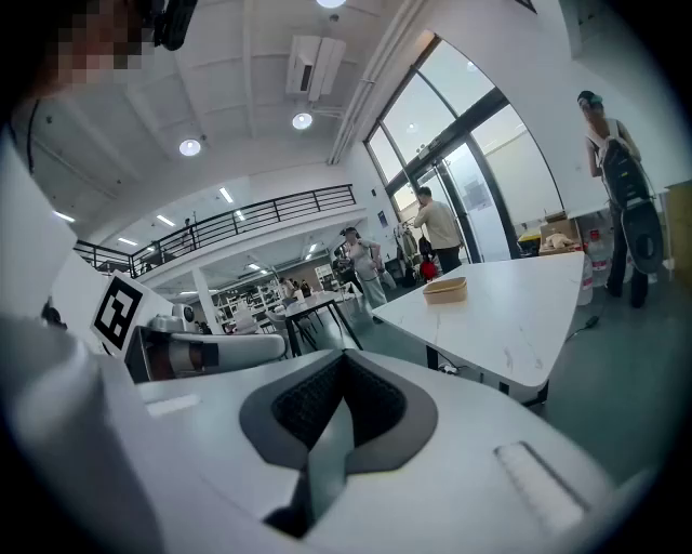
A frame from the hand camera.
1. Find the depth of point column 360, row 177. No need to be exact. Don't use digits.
Four hundred sixty-two centimetres.
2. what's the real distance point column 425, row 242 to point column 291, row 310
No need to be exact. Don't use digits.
Two hundred ninety-one centimetres.
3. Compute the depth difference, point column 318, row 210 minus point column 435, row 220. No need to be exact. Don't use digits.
Two hundred seventy-seven centimetres.
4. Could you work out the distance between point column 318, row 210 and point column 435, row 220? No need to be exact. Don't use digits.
Three hundred sixty-two centimetres.
